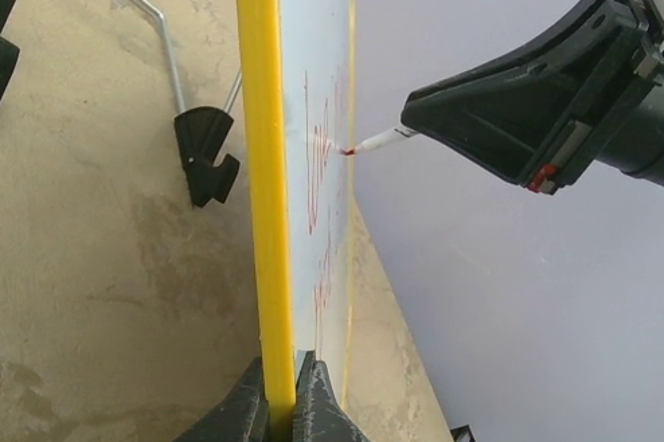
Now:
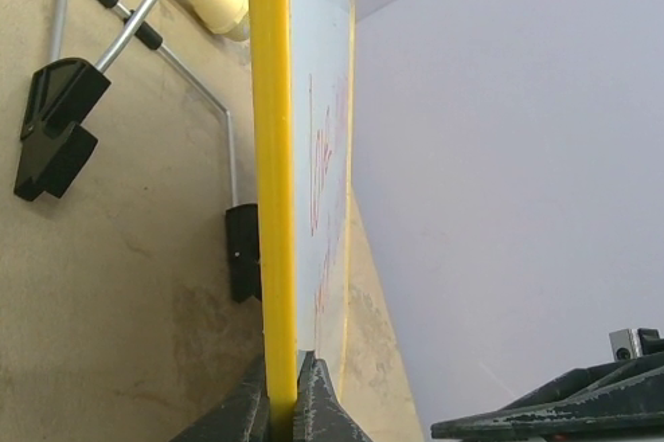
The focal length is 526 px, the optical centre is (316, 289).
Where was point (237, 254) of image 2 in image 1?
[191, 160]
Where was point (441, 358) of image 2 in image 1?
[416, 246]
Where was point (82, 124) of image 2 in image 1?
[1, 34]
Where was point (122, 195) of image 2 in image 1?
[62, 110]
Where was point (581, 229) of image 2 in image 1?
hidden
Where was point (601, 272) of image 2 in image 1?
hidden
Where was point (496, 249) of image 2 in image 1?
hidden
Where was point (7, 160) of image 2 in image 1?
out of view
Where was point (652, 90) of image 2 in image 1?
out of view
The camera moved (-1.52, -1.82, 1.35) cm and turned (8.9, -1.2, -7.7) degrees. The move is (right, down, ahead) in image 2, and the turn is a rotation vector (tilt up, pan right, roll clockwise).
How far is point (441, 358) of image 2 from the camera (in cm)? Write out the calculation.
Match in image 1: (416, 246)
Lens distortion: small
Corrected for the turn = (416, 246) rotated by (-8.9, 1.2, 7.7) degrees = (427, 342)
Shift in y = 342 - 358 = -16 px
Pixels from centre = 342 - 289 = 53 px
Depth = (focal length · move down - pixels from centre · move ahead) / shift = (526 · (-1.82) - 53 · 1.35) / (-16) = (-957.32 - 71.55) / (-16) = -1028.87 / (-16) = 64.3 cm
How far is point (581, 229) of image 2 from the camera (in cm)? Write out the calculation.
Match in image 1: hidden, so can't triangulate
Estimated depth ≈ 59.4 cm
